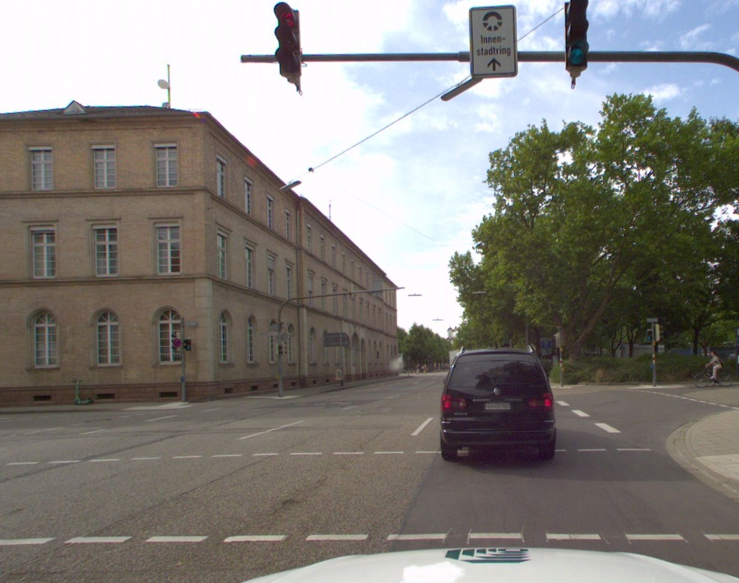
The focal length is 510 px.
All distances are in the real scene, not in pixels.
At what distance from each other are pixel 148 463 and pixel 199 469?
1517 mm

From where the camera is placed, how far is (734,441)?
23.5ft

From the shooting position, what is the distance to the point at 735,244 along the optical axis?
28130 mm

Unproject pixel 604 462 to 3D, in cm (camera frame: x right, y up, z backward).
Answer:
(336, -240, -653)

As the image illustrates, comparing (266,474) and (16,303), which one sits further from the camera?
(16,303)

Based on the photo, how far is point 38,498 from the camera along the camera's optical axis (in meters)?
6.73

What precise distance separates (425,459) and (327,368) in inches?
1424

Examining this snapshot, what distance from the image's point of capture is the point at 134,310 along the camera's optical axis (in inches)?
1075

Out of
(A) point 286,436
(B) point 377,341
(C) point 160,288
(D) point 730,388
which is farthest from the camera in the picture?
(B) point 377,341

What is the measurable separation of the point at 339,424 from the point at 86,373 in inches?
760

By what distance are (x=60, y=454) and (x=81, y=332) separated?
18660 millimetres

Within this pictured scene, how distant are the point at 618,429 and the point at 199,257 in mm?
21999

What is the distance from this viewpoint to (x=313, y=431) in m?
11.5

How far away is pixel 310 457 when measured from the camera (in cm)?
833

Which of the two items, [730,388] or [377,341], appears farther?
[377,341]

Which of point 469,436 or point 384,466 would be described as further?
point 384,466

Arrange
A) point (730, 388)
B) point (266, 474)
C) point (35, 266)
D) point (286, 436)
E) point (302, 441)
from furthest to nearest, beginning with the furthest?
point (35, 266), point (730, 388), point (286, 436), point (302, 441), point (266, 474)

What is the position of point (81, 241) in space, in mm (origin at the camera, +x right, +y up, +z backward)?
(-13204, 2088, -28356)

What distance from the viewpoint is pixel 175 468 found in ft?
26.7

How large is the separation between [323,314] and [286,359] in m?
7.99

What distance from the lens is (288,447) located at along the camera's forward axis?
30.6 ft

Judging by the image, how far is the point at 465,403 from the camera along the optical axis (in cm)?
672

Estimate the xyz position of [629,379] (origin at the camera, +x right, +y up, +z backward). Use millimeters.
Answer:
(14323, -4666, -25320)
